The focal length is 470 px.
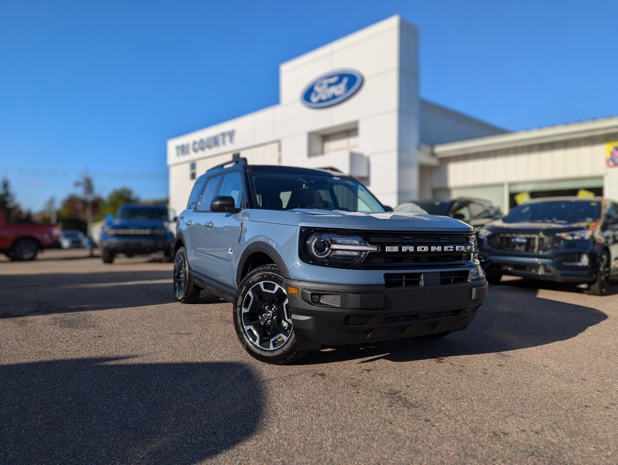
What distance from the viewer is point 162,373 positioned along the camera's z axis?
3633 mm

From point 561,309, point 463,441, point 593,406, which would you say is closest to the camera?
point 463,441

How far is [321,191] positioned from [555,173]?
14393mm

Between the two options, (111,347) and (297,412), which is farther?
(111,347)

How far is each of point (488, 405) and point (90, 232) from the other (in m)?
68.3

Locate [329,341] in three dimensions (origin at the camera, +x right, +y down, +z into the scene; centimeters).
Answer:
(15, 80, 342)

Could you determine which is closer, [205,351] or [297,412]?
[297,412]

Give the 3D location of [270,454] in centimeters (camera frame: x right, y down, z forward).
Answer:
(-20, 116, 246)

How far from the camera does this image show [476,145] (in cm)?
1781

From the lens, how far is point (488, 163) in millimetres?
18234

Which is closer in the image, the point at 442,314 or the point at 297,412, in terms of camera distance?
the point at 297,412

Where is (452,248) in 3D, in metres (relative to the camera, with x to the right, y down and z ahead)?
(1.17, 0.13, 3.82)

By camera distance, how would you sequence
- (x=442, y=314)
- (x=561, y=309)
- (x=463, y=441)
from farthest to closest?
(x=561, y=309)
(x=442, y=314)
(x=463, y=441)

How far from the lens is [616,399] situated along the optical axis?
3246 mm

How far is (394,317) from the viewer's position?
136 inches

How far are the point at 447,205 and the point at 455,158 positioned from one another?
997 centimetres

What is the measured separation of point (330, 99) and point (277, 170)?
15.8m

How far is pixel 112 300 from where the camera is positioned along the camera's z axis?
6.72m

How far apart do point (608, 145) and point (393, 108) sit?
23.9 ft

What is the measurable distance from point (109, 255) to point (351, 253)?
12231mm

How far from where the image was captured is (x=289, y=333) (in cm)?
368

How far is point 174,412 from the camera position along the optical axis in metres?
2.95

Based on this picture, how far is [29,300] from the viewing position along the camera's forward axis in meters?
6.83
